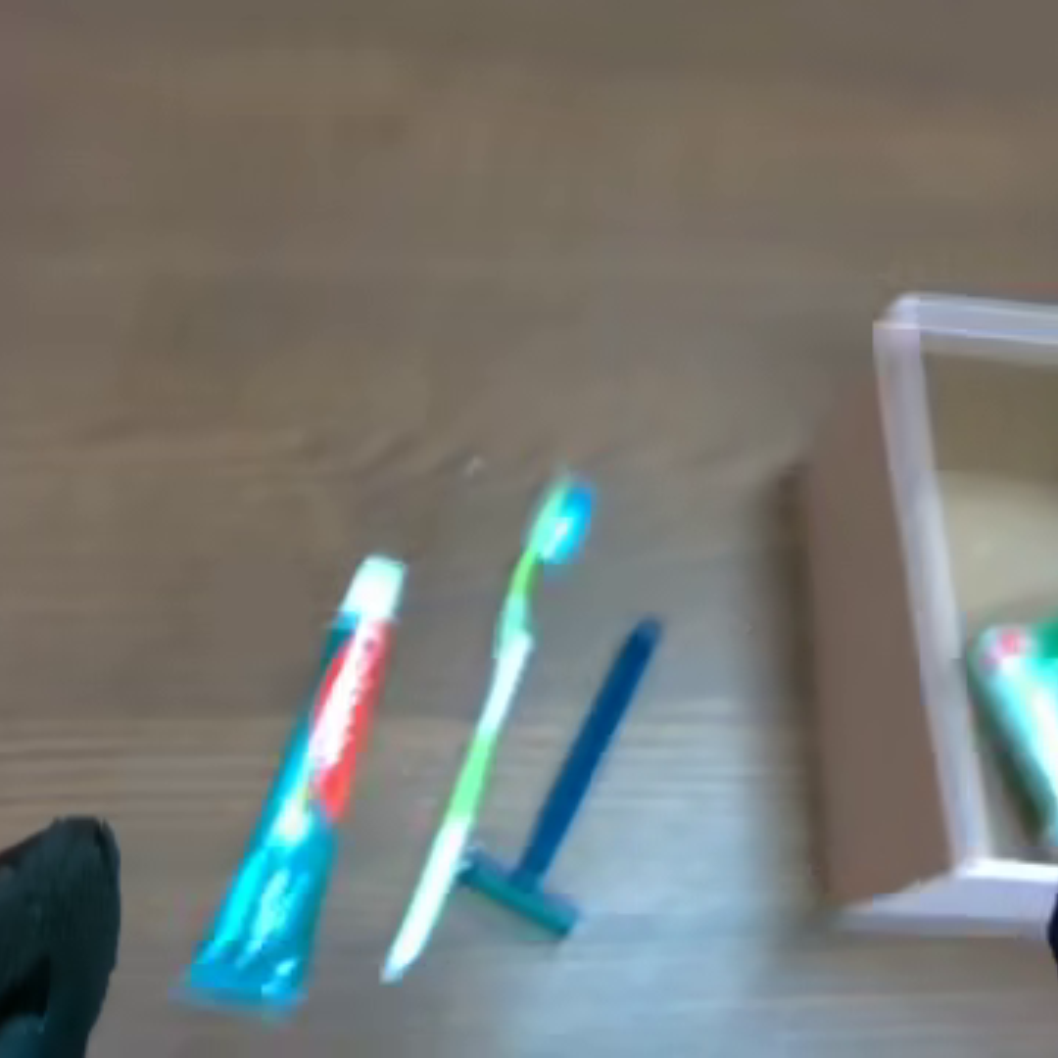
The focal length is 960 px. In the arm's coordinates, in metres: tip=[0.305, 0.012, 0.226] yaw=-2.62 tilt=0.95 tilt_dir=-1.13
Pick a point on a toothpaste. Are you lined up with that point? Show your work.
Toothpaste: at (312, 777)
Spot straight below the gripper: (507, 985)
Gap right in the picture ~ -0.067 m
Gap up in the picture ~ 0.060 m
Picture right, in the arm's axes = (cos(yaw), sin(yaw)) = (cos(-2.62), sin(-2.62)) = (-0.867, -0.498)
Picture up, in the arm's axes = (-sin(yaw), cos(yaw)) = (0.498, -0.867)
Move = gap right * picture right + gap up * picture up = -0.067 * (-0.867, -0.498) + 0.060 * (0.498, -0.867) = (0.088, -0.019) m
Goal = tip + move = (0.305, 0.012) + (0.088, -0.019) = (0.393, -0.007) m
Distance to move = sqrt(0.088**2 + (-0.019)**2) = 0.090 m
Lined up (within 0.02 m)? 0.090 >= 0.02, so no
